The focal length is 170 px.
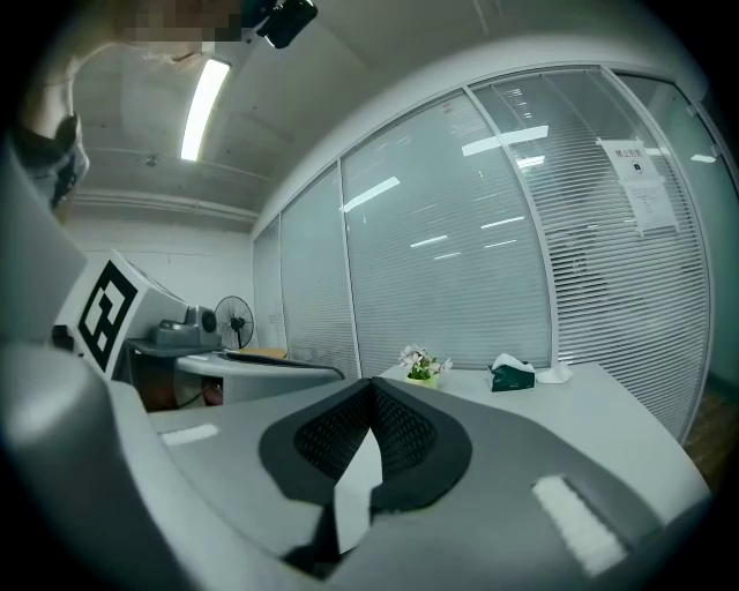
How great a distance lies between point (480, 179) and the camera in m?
0.655

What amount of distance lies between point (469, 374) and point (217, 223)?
3540mm

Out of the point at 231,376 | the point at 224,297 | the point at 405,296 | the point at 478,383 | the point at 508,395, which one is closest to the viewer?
the point at 231,376

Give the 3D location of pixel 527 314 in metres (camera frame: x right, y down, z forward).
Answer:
(0.627, 0.094, 0.571)

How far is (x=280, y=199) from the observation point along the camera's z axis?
1.844 metres

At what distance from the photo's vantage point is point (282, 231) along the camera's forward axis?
1.783m

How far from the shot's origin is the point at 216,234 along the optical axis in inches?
82.62

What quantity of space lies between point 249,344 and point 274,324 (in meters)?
0.859

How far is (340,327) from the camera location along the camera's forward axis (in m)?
1.206

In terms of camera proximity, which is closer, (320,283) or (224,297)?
(320,283)

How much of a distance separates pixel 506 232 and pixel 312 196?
1.519m

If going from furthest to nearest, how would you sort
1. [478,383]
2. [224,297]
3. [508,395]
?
[224,297], [478,383], [508,395]

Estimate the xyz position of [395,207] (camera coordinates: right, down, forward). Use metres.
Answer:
(0.128, -0.480, 0.933)

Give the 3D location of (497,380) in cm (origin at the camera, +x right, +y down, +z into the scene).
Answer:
(41.2, 29.6, 47.1)

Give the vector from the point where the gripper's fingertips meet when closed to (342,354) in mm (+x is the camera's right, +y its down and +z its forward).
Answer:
(-212, 402, 1091)

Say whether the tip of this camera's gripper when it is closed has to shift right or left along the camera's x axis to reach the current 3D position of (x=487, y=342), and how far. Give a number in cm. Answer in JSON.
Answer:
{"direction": "right", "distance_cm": 50.8}

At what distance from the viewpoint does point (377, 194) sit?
1010mm

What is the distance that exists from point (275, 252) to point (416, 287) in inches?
69.09

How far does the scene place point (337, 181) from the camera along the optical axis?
122.6cm

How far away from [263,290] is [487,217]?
8.082 feet

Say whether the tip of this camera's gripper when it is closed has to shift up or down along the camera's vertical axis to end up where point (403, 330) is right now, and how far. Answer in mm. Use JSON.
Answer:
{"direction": "down", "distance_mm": 158}

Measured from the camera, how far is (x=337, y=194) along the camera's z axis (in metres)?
1.224

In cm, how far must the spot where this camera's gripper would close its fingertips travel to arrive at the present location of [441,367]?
54.5

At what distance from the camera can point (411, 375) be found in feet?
1.942

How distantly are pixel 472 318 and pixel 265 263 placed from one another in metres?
2.383

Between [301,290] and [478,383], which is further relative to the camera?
[301,290]

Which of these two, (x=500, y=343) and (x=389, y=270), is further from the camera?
(x=389, y=270)
